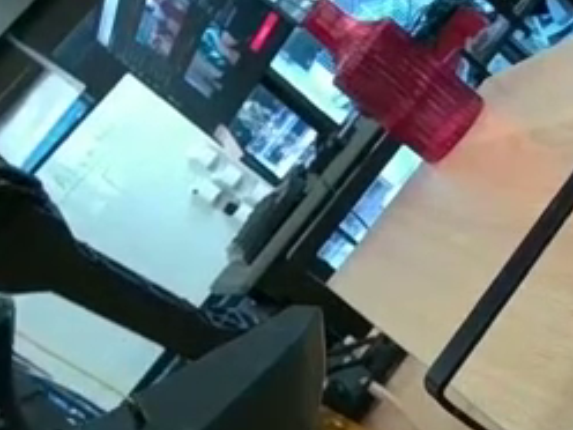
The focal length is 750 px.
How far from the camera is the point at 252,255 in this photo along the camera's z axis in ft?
4.26

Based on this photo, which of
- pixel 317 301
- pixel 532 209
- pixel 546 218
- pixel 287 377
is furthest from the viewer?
pixel 317 301

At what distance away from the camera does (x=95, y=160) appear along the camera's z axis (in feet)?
11.53

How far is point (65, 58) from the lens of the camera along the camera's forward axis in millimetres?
3477

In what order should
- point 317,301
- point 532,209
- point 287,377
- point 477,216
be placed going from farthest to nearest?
point 317,301
point 477,216
point 532,209
point 287,377

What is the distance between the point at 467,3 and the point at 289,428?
3030mm

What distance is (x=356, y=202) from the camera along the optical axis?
1.27 meters

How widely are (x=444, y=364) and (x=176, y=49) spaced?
1.46 metres

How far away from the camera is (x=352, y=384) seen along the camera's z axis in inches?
30.30

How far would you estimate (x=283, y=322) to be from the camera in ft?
0.33

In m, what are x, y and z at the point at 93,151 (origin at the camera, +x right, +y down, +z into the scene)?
(-0.795, -0.276, 3.514)

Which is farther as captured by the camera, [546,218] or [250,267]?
[250,267]

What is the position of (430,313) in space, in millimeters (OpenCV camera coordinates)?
(58, 39, 297)

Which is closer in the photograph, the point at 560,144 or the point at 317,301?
the point at 560,144

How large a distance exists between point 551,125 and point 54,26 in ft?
11.15

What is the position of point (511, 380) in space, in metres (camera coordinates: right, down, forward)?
(0.061, 0.045, 0.196)

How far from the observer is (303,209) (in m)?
1.25

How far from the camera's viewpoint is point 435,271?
334 millimetres

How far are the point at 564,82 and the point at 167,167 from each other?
3.26m

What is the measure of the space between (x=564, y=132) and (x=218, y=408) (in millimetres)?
262

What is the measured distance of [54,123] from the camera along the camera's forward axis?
3.47 m

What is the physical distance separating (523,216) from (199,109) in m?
1.39

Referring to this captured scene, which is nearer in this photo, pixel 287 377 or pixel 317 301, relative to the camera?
pixel 287 377
